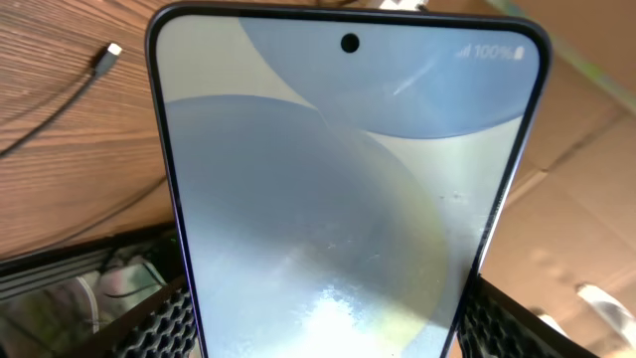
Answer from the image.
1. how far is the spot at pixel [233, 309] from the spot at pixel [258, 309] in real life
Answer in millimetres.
A string stretched from the spot at pixel [258, 309] to the spot at pixel [233, 309] would measure 7 mm.
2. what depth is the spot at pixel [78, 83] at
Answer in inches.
Looking through the camera, the spot at pixel [78, 83] is about 10.6 in away.
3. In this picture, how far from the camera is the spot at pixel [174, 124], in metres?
The spot at pixel [174, 124] appears at a camera distance of 0.065 m.
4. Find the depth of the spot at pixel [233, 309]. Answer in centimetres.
The depth of the spot at pixel [233, 309] is 8.9 cm.
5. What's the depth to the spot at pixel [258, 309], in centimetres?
Relative to the camera, the spot at pixel [258, 309] sits at a depth of 8.9 cm.
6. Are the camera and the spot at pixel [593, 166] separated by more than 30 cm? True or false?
true
